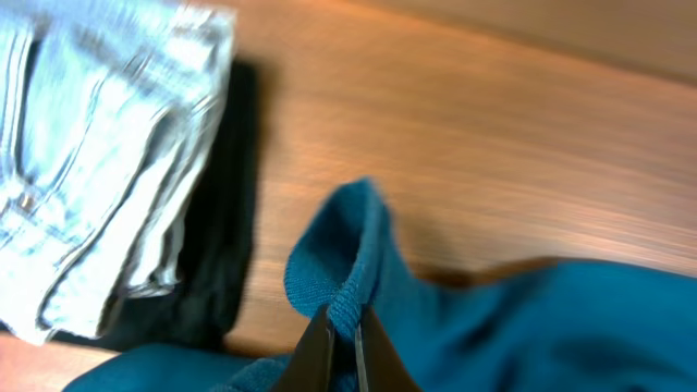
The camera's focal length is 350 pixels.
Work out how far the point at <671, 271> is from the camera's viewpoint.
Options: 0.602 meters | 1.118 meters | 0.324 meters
0.324 meters
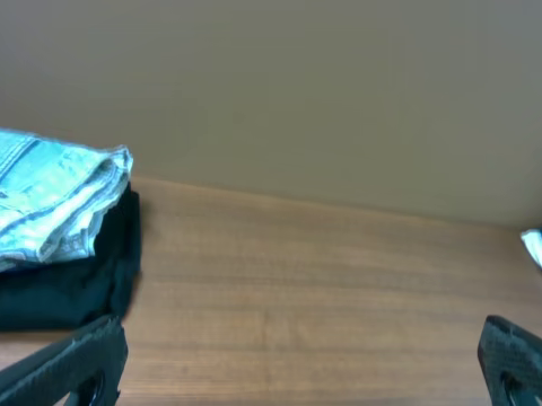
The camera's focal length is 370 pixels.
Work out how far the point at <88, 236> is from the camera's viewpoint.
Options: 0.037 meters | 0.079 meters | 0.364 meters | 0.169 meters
0.364 meters
